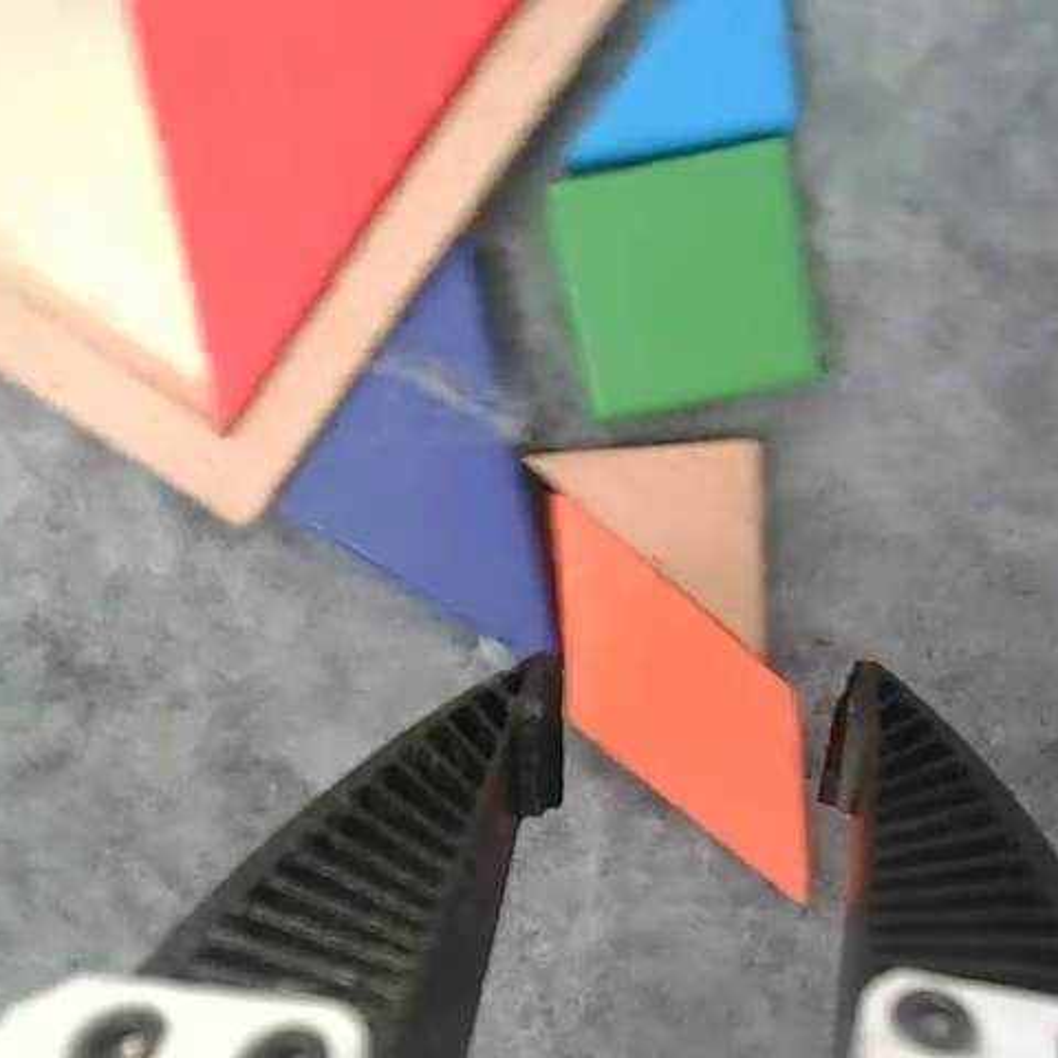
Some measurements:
- the tan triangle range from camera: 15.2 cm
- distance from the tan triangle @ [677, 527] to the green square @ [684, 274]: 3.8 cm
- depth to the orange parallelogram: 15.5 cm
- the green square_width: 3.5 cm
